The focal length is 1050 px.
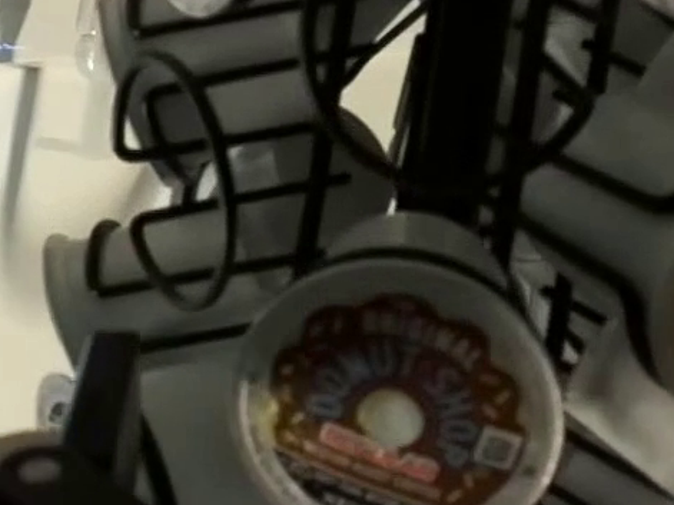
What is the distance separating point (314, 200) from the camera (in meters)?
0.23

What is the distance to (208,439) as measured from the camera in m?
0.18

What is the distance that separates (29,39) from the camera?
2.812 ft

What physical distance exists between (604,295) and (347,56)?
0.08 m

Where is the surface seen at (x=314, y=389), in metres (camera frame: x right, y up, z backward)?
(-0.004, -0.021, -0.161)

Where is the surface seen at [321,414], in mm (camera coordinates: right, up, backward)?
(-3, -25, -162)

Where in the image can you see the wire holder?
(454, 67)

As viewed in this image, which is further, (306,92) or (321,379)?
(306,92)

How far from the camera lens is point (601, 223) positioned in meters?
0.18

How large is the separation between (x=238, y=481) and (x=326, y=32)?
105mm

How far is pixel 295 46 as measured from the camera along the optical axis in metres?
0.23

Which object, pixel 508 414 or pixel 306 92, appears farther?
pixel 306 92

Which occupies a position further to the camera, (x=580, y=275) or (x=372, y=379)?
(x=580, y=275)

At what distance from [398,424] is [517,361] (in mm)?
20

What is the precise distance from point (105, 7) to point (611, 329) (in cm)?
12.8

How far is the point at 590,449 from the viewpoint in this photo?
230 millimetres

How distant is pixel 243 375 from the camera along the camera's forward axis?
0.16 metres

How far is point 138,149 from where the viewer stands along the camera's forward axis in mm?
228
